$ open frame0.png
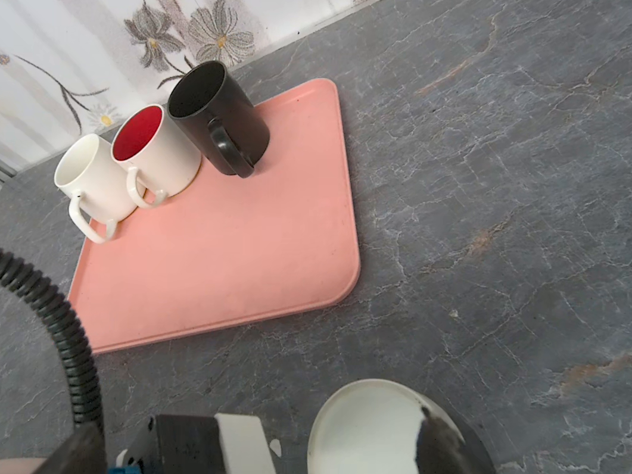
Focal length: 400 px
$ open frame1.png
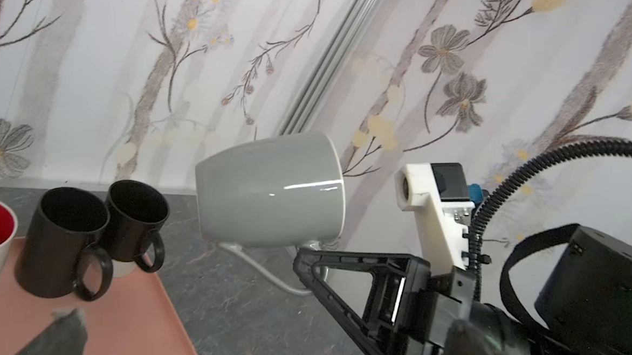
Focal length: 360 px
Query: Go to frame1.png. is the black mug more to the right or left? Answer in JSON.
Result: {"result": "left"}
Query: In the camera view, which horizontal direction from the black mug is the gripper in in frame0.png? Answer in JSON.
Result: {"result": "right"}
